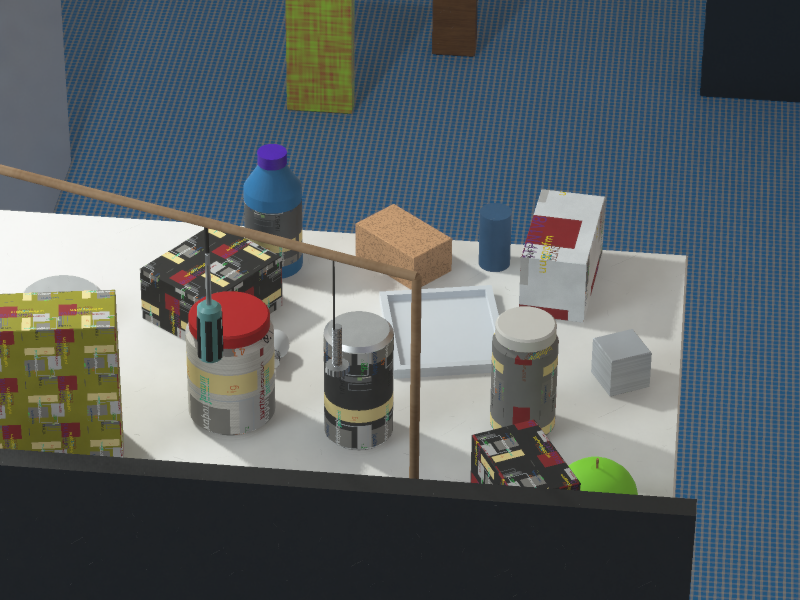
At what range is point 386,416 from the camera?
294.3 centimetres

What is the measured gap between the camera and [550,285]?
3.11 m

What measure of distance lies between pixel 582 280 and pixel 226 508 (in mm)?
847

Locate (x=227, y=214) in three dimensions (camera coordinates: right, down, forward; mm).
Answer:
(-256, -127, 4596)

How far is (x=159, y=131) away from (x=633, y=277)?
5.643 ft

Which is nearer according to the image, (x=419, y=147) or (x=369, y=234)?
(x=369, y=234)

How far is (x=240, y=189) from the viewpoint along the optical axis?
4.65m

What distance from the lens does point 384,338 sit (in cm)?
289.5

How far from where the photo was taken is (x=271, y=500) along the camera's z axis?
2321 millimetres

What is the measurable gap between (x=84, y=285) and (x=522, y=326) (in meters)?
0.48

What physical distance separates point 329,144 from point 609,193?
1.454 ft

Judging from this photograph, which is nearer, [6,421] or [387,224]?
[6,421]

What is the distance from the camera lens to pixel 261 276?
10.160 feet

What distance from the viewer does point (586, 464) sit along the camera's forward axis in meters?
2.83

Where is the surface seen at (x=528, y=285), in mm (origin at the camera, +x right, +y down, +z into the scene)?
(129, -15, 3114)

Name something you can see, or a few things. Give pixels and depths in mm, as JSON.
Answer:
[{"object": "jar", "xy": [524, 368], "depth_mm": 2908}, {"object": "bottle", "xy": [275, 204], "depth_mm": 3132}]

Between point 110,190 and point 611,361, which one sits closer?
point 611,361

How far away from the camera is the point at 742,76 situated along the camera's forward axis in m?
4.85
